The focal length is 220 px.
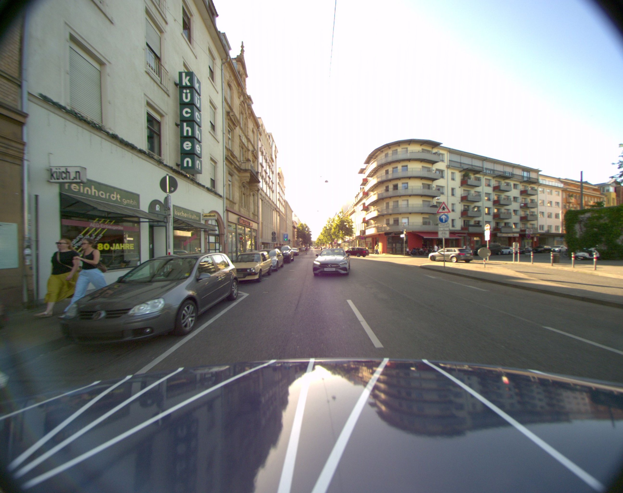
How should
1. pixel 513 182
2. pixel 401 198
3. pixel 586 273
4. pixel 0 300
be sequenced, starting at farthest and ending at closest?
1. pixel 513 182
2. pixel 401 198
3. pixel 586 273
4. pixel 0 300

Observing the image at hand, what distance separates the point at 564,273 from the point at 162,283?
1852 centimetres

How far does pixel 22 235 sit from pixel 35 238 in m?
0.29

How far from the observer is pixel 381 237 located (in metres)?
38.9

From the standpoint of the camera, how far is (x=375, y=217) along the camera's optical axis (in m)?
40.7

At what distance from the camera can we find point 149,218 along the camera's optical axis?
27.8 feet

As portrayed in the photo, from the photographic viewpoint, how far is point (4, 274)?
4789 mm

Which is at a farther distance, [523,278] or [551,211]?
[551,211]

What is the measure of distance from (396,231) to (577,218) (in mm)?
18690

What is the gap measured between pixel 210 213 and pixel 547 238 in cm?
7759

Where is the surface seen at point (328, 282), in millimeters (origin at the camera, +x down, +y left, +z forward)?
(1472, -674, 9480)

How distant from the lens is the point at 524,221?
48.3m

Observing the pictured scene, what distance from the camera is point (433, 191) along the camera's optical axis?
114ft

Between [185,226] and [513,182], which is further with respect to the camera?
[513,182]

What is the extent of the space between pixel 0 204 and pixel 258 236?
22.3 metres

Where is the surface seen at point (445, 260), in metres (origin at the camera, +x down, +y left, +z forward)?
(1.22, -13.68, 22.48)

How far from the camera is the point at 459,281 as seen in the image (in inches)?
390

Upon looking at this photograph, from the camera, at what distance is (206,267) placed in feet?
17.8

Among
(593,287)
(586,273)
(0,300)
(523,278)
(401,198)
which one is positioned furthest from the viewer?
(401,198)

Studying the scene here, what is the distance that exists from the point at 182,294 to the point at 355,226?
60369mm

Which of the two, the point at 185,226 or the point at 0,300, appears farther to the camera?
the point at 185,226

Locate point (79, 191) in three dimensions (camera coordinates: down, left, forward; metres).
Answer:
(-1.69, 6.82, 6.40)

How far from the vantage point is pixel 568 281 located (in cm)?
923
